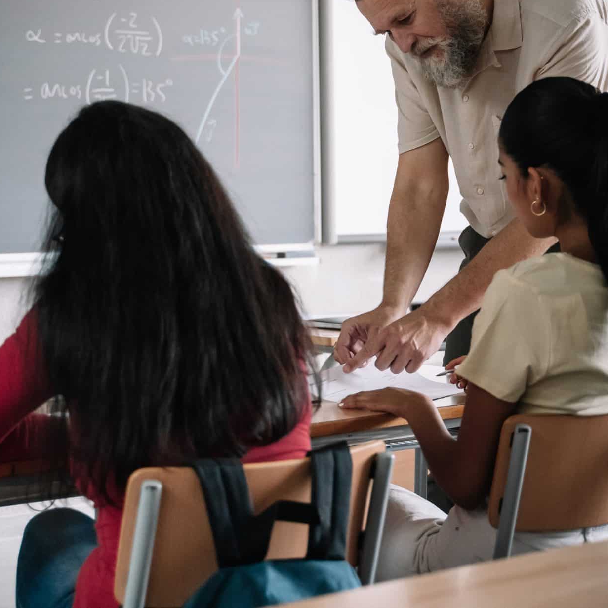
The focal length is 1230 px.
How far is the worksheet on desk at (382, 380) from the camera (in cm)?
210.4
